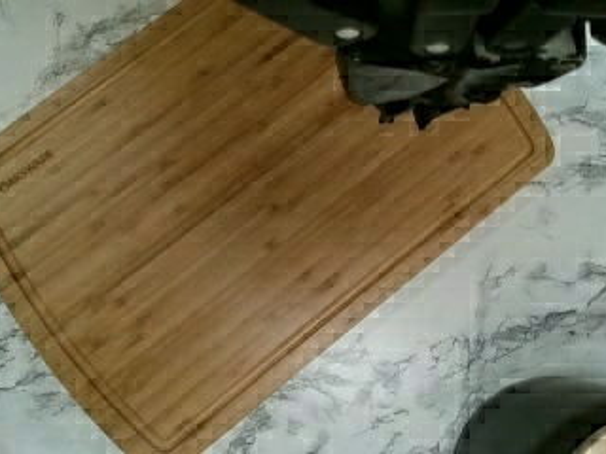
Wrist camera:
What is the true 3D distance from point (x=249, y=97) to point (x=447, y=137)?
My estimate is 163 mm.
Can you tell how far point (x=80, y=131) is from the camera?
The camera is 468 mm from point (x=80, y=131).
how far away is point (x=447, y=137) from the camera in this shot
About 465 mm.
